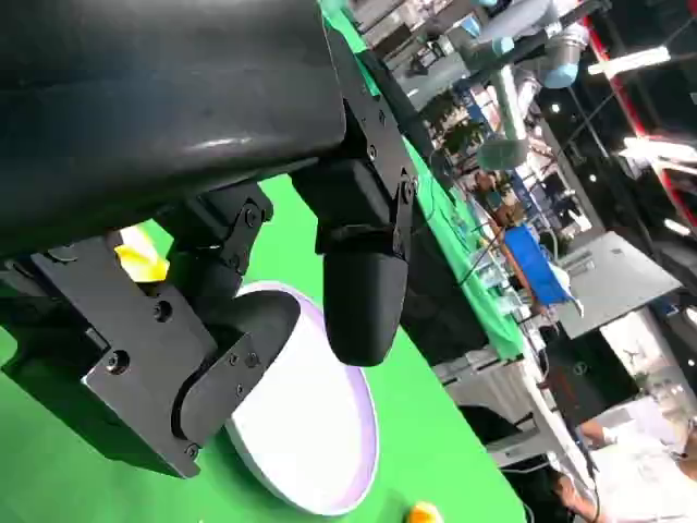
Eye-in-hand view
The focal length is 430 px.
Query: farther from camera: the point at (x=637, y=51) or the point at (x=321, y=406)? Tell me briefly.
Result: The point at (x=637, y=51) is the farther one.
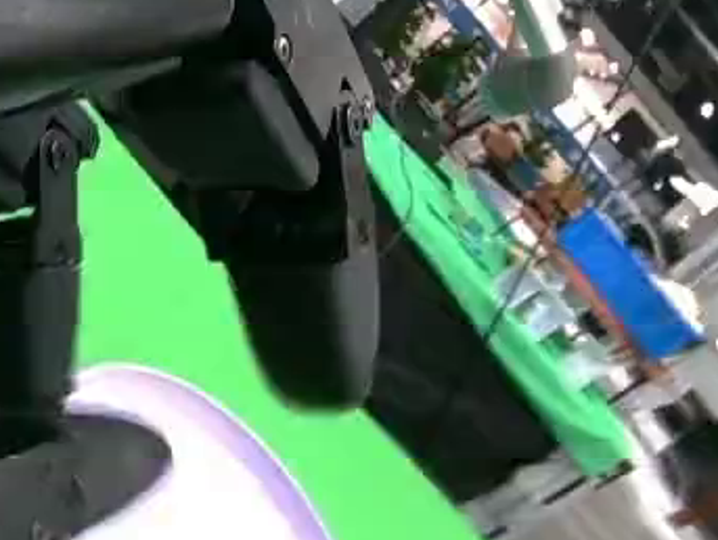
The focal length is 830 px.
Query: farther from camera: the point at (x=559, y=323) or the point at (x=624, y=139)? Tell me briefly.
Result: The point at (x=624, y=139) is the farther one.
